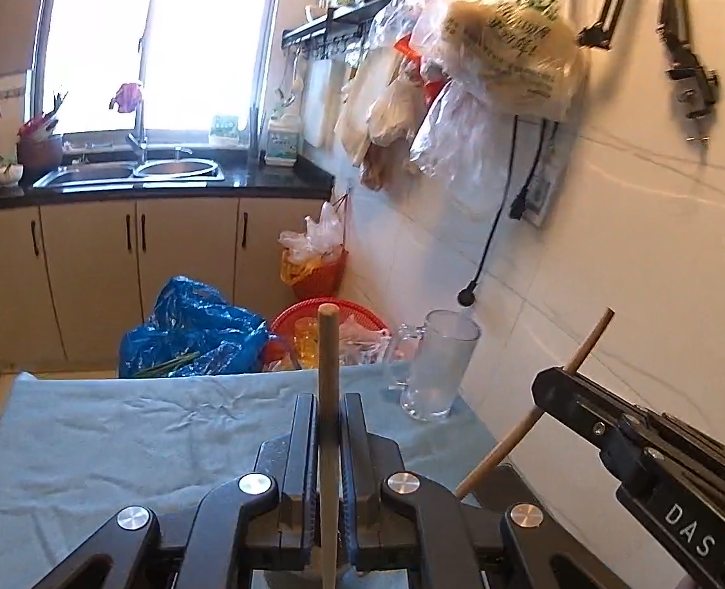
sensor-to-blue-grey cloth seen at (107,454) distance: 37.7 centimeters.
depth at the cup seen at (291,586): 26.9 centimeters.
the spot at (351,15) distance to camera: 99.2 centimeters.
